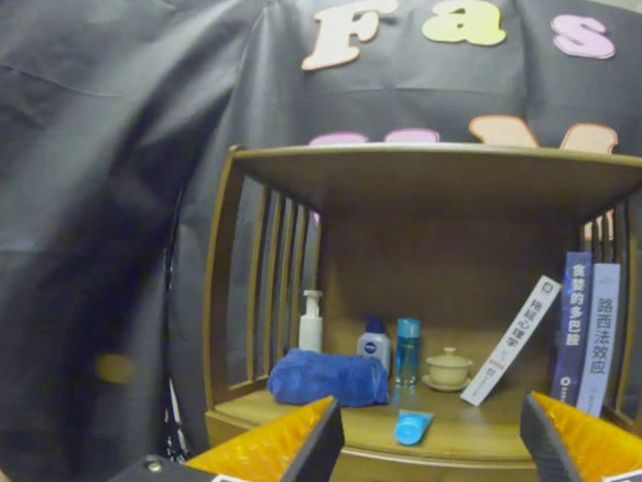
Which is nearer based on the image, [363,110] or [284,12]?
[363,110]

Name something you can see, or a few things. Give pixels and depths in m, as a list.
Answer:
- blue tube (412, 427): 0.333 m
- countertop (483, 430): 0.356 m

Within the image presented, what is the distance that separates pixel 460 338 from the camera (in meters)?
0.615

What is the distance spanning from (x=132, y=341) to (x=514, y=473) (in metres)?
0.785

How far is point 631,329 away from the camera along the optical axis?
0.310 meters

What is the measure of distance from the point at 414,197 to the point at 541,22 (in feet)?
3.024

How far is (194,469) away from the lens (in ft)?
0.256

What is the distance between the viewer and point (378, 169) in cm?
46.4

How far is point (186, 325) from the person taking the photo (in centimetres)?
78.9

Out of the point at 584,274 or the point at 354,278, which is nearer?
the point at 584,274

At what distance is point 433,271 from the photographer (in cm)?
66.3

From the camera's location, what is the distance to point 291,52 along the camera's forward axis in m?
1.053

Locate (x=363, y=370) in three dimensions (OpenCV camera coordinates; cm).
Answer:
(5.2, 20.6, 47.6)

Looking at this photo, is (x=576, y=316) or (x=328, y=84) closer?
(x=576, y=316)

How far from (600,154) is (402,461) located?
0.444 meters

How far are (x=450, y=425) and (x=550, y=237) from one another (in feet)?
1.468

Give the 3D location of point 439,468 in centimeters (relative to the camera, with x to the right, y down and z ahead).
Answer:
(9.9, 26.1, 28.0)

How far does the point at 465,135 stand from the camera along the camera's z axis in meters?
0.766
